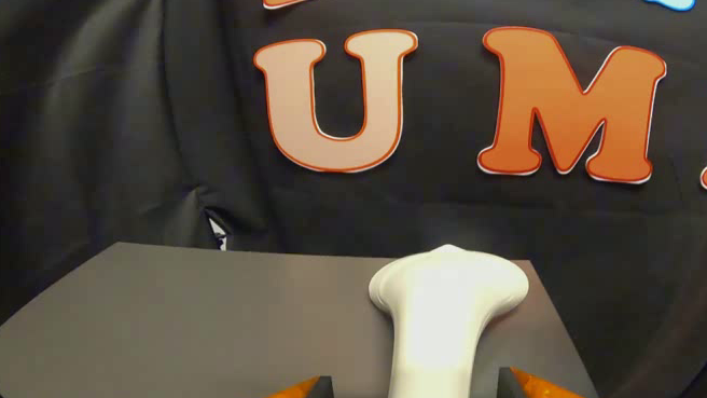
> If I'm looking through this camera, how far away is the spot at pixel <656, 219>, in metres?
Around 0.512 metres.
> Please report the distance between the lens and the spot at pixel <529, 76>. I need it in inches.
Estimated at 22.1 inches.
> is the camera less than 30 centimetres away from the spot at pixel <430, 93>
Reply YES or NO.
NO
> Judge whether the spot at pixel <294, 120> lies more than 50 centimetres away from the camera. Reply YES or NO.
YES
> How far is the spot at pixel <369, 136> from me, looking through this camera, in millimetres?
Close to 777 millimetres.
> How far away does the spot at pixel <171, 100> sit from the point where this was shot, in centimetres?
That's 89.8 centimetres.
